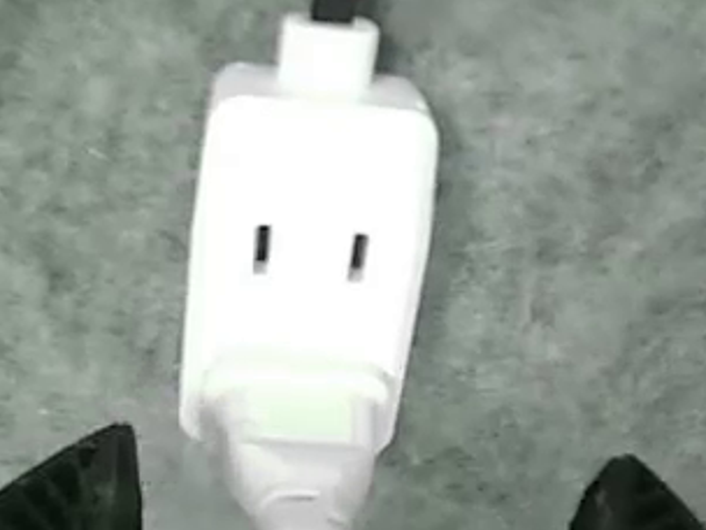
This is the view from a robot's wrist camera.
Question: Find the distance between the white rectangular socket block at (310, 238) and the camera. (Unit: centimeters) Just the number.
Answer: 13.5

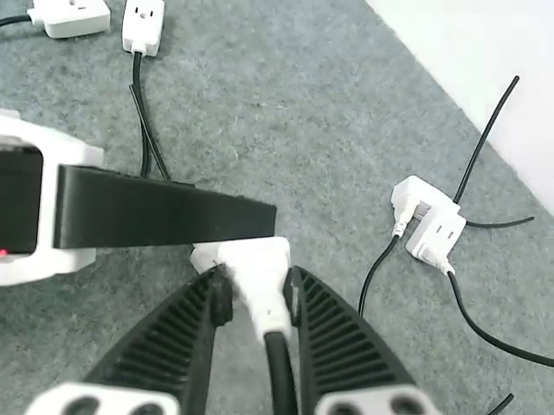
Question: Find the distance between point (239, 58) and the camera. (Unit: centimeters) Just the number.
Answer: 38.7

